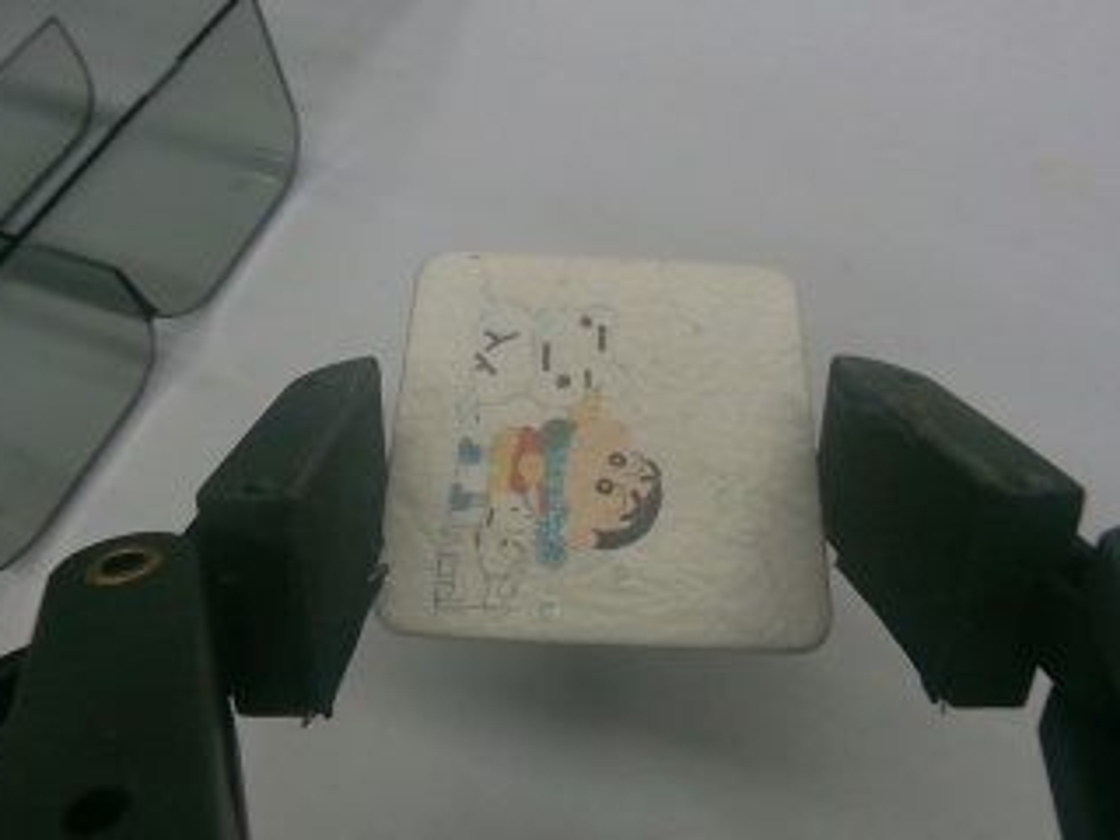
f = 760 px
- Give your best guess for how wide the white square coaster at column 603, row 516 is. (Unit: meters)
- 0.050 metres
